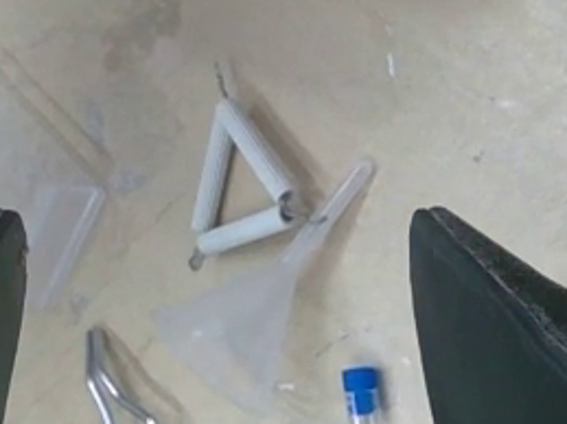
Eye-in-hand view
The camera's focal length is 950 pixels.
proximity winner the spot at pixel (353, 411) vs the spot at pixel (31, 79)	The spot at pixel (353, 411)
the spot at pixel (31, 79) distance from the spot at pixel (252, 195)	17.4 cm
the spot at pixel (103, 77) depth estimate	48.4 cm
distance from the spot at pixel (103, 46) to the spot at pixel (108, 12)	1.8 cm
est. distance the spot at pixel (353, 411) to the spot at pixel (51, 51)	26.3 cm
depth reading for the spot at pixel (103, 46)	48.5 cm
